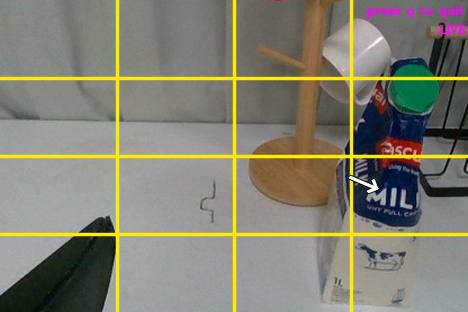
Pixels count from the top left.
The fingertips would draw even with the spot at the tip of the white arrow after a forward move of 16.4 centimetres.
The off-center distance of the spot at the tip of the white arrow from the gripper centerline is 7.7 centimetres to the right.
